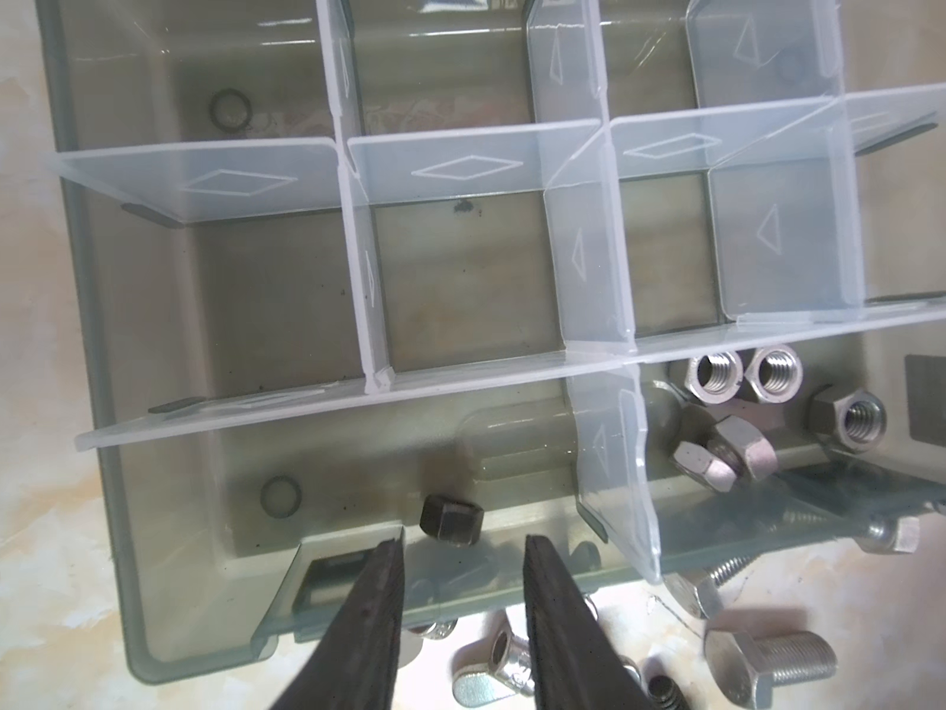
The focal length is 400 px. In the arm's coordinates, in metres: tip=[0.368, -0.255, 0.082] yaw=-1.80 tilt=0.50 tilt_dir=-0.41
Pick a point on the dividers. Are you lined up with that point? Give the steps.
Dividers: at (464, 165)
Where the gripper would land: (440, 481)
Gap right in the picture: about 0.006 m
Gap up in the picture: about 0.105 m
Picture right, in the arm's axes = (cos(yaw), sin(yaw)) = (cos(-1.80), sin(-1.80)) = (-0.227, -0.974)
Picture up, in the arm's axes = (-sin(yaw), cos(yaw)) = (0.974, -0.227)
Move = gap right * picture right + gap up * picture up = 0.006 * (-0.227, -0.974) + 0.105 * (0.974, -0.227) = (0.101, -0.030) m
New position = tip + move = (0.368, -0.255) + (0.101, -0.030) = (0.469, -0.285) m
Distance to move = sqrt(0.101^2 + (-0.030)^2) = 0.105 m
Lined up (within 0.02 m)? 0.105 >= 0.02, so no
